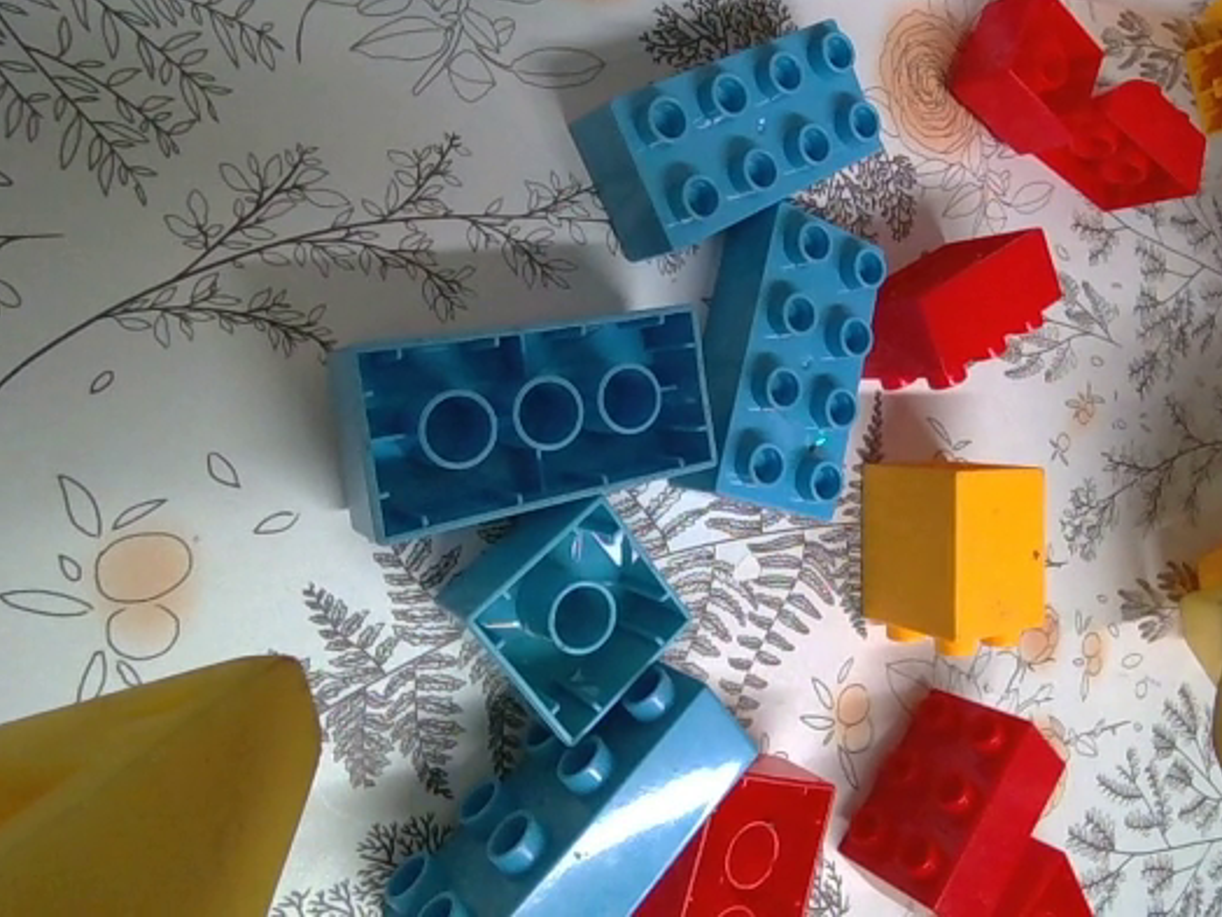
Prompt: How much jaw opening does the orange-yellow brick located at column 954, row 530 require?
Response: 4.3 centimetres

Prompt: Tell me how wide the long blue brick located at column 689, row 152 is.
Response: 3.0 centimetres

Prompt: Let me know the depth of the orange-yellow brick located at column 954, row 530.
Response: 20.3 centimetres

